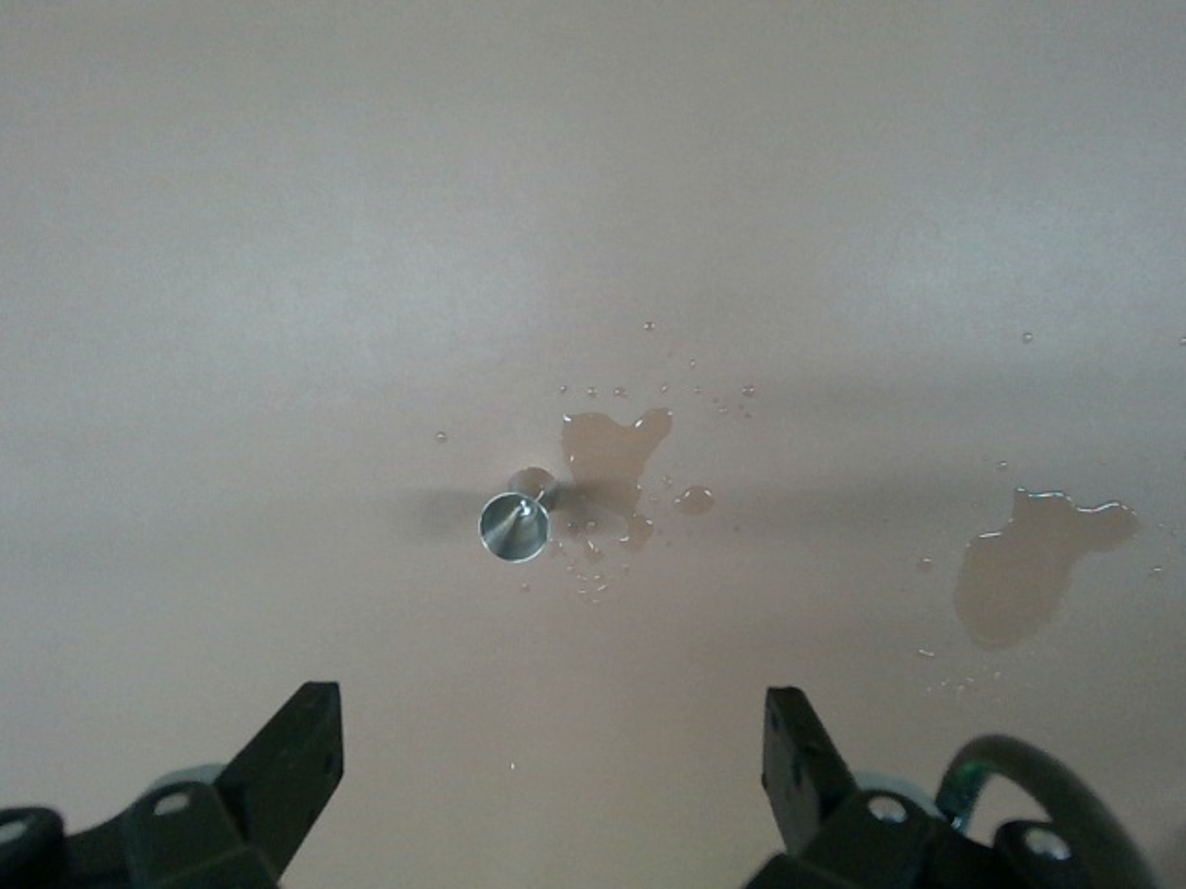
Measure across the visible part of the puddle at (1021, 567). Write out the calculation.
Actual span ~ 13.4 cm
Opposite edges: (966, 624), (1080, 508)
Apparent span = sqrt((1080 - 966)**2 + (624 - 508)**2) = 163 px
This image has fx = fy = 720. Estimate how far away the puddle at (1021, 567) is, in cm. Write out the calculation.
Distance = focal length * actual span / apparent span = 720 * 13.4 / 163 = 59.2 cm
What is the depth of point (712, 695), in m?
0.62
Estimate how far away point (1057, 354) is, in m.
0.57
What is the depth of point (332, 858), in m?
0.66
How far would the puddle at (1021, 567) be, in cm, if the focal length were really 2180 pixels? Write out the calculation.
Distance = focal length * actual span / apparent span = 2180 * 13.4 / 163 = 179.2 cm
